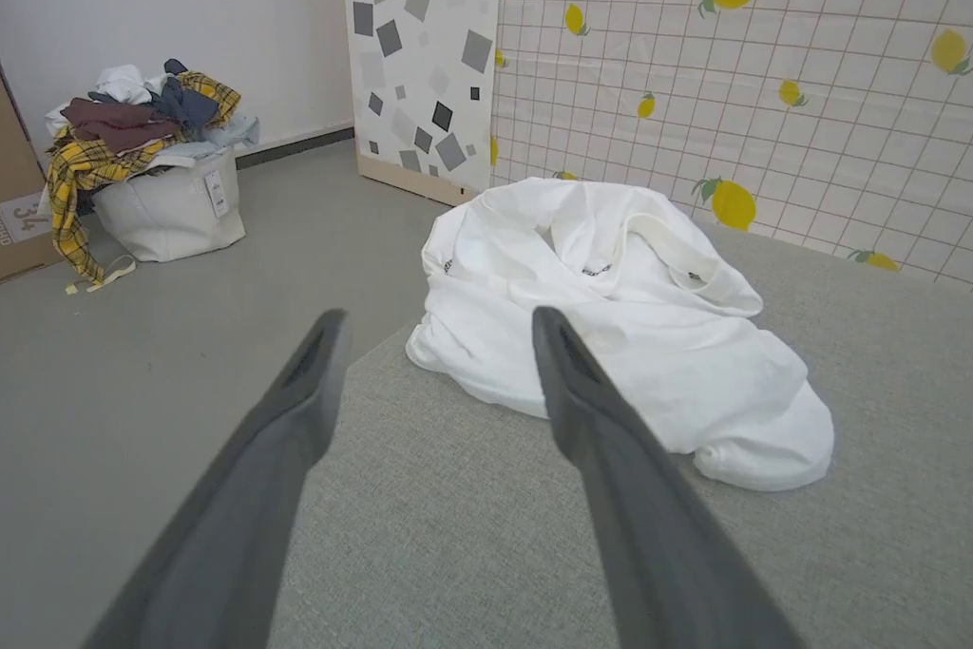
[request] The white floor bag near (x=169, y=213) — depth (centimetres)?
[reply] 113.9 centimetres.
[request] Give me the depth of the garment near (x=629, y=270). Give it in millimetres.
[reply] 346 millimetres.
